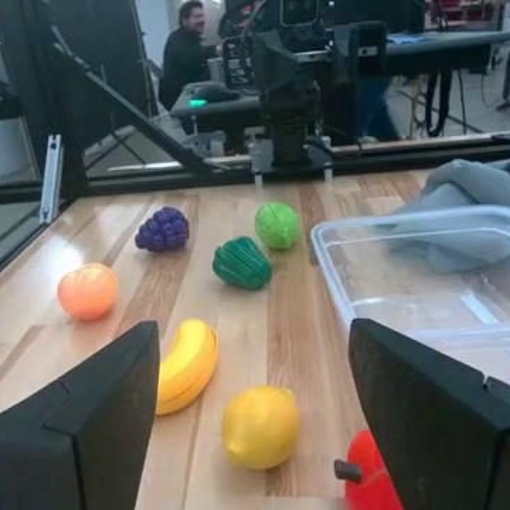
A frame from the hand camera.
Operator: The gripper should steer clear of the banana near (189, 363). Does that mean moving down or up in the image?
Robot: up
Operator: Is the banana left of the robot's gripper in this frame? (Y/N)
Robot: Y
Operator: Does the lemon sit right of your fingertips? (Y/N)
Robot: Y
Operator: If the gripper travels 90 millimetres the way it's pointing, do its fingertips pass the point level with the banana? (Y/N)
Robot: N
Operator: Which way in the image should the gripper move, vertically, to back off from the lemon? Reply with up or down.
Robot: up
